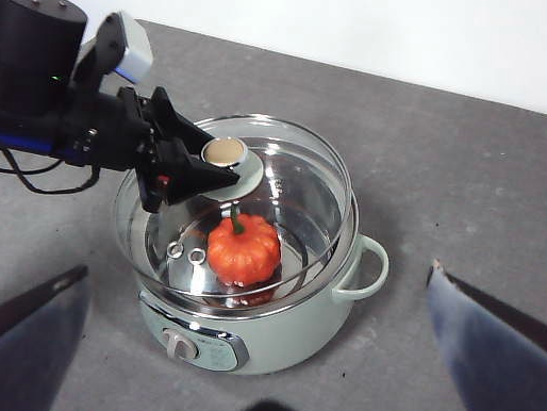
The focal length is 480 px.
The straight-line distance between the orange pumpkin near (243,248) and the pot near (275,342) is 105 millimetres.
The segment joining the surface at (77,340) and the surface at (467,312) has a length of 93 millimetres.
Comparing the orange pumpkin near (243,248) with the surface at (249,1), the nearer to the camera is the orange pumpkin near (243,248).
